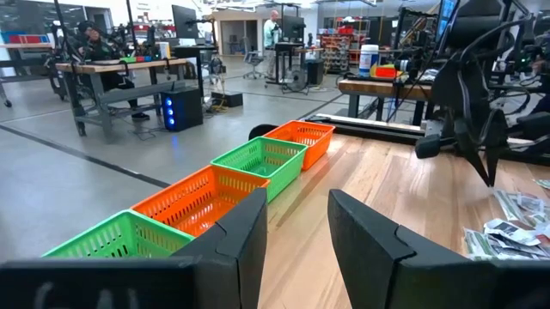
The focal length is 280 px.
(1) Is the green basket seen at x=129, y=235 still farther away than 5 in along the line the tool tip is pointing? True or false?
Solution: True.
(2) With depth held fixed, what translation aligns the gripper with the green basket seen at x=129, y=235?
Solution: 7.2 in left / 5.5 in down.
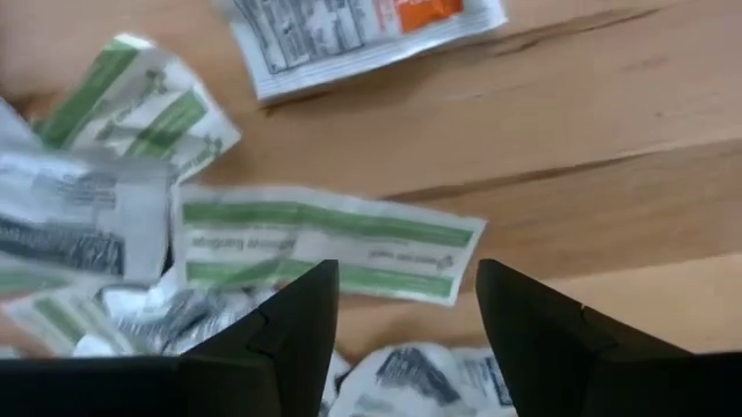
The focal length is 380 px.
(3) With depth held fixed, what translation aligns the gripper with the pale-green strip seen at x=71, y=116?
Solution: 3.4 in left / 1.8 in up.
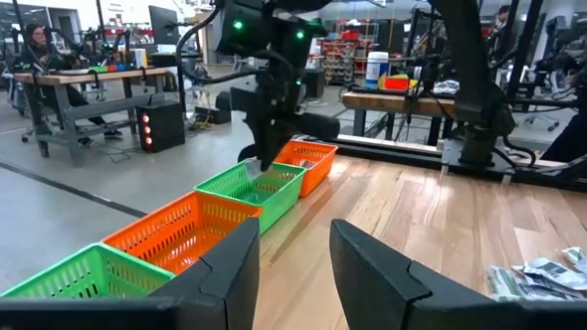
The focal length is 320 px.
(4) With depth held fixed, what translation aligns the gripper with the green basket seen at x=99, y=273?
Solution: 7.2 in left / 5.6 in down.
